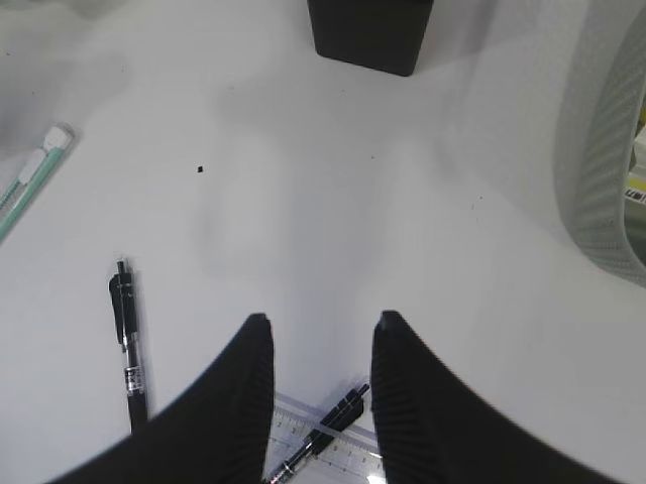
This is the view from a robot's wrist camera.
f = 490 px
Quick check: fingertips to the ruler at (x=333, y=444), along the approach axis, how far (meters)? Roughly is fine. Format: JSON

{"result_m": 0.15}

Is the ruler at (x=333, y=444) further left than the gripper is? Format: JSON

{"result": false}

